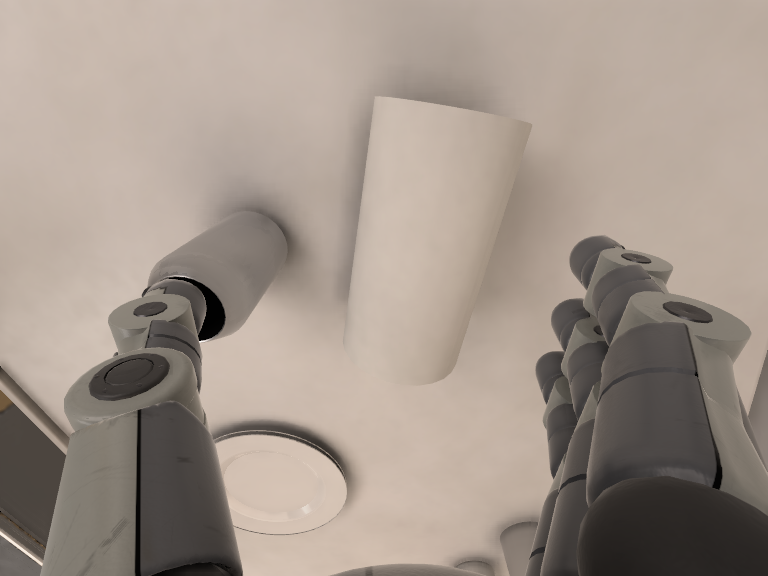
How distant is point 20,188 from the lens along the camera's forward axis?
0.374m

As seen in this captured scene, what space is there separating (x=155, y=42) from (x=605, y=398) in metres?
0.434

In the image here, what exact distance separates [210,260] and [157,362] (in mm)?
183

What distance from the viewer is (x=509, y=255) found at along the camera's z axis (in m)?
0.411

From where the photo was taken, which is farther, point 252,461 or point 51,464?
point 51,464

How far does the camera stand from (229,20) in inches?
12.15

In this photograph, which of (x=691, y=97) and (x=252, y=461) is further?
(x=252, y=461)

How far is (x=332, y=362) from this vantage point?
0.482m

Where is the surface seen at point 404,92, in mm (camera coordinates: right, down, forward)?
(20, -191, 335)

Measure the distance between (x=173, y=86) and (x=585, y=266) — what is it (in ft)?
1.288

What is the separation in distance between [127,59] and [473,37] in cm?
32.4

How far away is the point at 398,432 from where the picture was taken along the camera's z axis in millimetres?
545

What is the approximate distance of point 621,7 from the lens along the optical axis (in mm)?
306

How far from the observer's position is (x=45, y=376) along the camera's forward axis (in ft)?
1.612

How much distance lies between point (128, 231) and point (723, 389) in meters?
0.496

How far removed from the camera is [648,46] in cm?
31.9

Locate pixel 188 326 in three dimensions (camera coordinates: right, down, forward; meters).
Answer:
(-0.073, 0.014, 0.129)

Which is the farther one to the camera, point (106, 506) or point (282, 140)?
point (282, 140)

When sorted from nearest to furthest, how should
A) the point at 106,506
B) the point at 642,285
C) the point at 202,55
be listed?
the point at 106,506 < the point at 642,285 < the point at 202,55

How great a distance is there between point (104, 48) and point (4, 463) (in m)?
0.964

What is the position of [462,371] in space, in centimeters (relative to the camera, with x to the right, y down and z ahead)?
(11.3, 12.0, 49.0)

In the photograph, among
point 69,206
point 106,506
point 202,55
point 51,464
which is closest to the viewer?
point 106,506

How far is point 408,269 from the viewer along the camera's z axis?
280 mm
